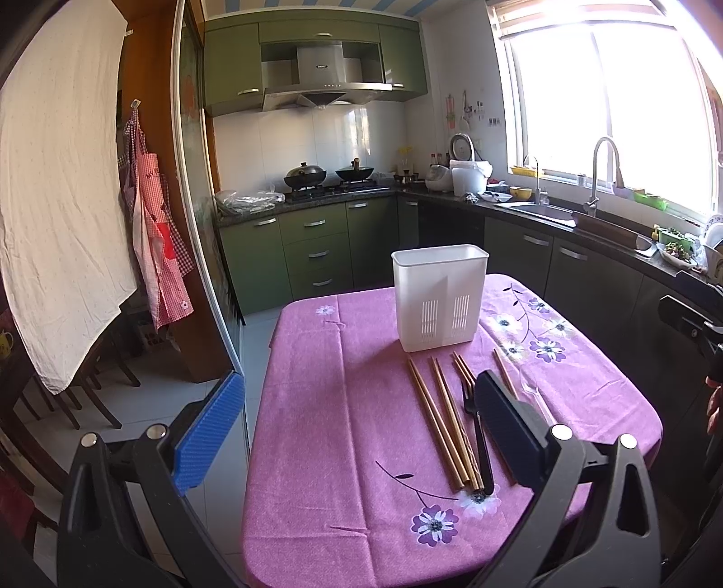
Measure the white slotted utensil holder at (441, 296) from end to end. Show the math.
Real size ≈ 16.6 cm
Edge pixels: (439, 246), (446, 345)
Apparent size = √((446 - 439)² + (345 - 246)²) = 99 px
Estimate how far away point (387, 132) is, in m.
2.26
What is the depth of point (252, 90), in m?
1.41
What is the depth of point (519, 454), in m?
0.07
